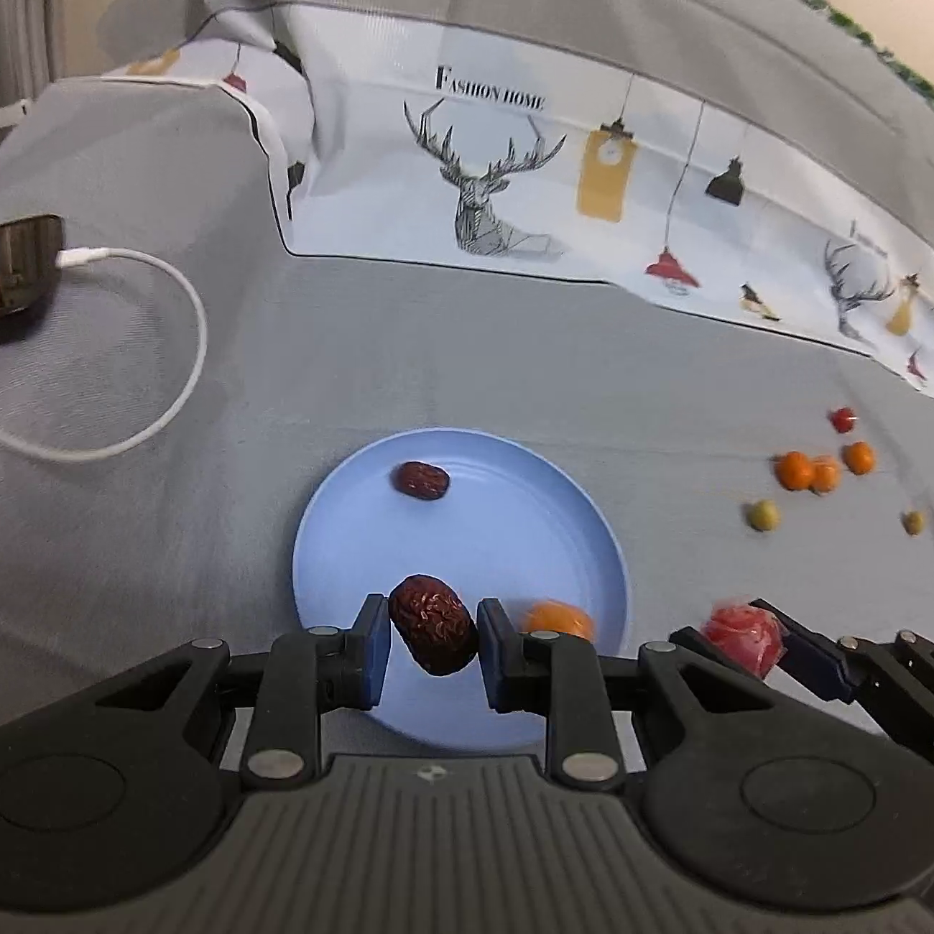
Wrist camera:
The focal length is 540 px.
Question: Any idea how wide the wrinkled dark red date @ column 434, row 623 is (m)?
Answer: 0.018 metres.

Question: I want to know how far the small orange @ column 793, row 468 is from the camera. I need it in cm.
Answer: 41.2 centimetres.

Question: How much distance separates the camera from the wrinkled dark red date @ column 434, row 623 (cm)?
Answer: 13.0 centimetres.

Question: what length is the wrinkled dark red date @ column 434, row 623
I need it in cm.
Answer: 2.8 centimetres.

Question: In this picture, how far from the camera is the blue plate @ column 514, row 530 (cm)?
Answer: 32.9 centimetres.

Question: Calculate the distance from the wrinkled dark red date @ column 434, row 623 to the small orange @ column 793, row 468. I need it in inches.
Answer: 17.2 inches.

